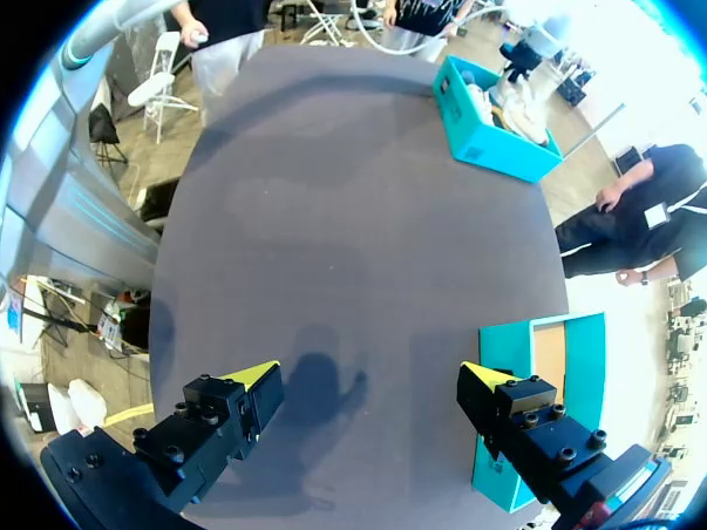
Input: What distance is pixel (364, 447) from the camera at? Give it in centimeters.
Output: 34.0 cm
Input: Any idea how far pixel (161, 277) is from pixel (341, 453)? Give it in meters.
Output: 0.466 m
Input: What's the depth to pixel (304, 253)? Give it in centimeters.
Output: 42.6 cm
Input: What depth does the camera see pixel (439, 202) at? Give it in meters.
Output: 0.494 m
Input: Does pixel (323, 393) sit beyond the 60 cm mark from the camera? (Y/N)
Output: N
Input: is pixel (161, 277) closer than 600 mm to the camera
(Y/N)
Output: Y
